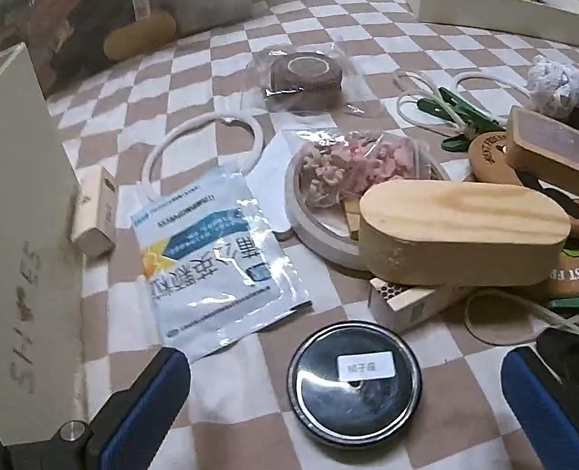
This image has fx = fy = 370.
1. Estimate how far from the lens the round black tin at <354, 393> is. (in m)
Around 0.120 m
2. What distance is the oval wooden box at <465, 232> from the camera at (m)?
Around 0.126 m
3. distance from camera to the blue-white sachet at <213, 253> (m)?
Around 0.171 m
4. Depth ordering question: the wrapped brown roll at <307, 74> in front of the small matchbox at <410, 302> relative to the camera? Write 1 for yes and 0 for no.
0
